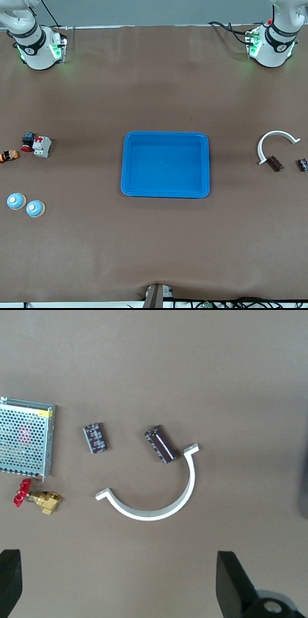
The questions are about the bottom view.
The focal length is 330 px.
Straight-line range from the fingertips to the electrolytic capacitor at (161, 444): 39.4 centimetres.
